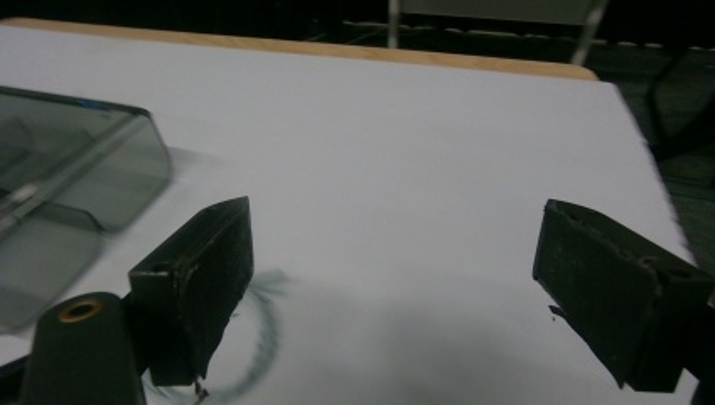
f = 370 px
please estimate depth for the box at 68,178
I'd estimate 0.18 m.
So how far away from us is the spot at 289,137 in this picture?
0.27 m or so.
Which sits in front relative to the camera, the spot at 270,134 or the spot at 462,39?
The spot at 270,134 is in front.
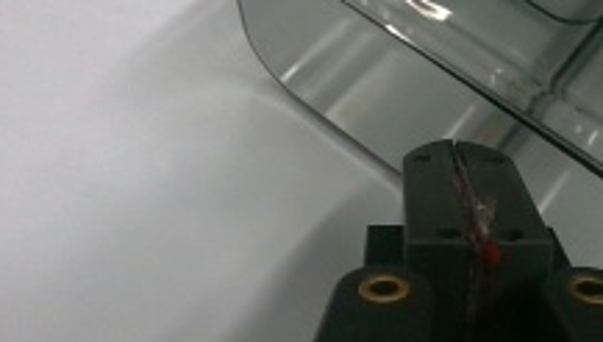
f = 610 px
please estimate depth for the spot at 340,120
I'd estimate 0.14 m.
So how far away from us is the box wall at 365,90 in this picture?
0.14 m or so.
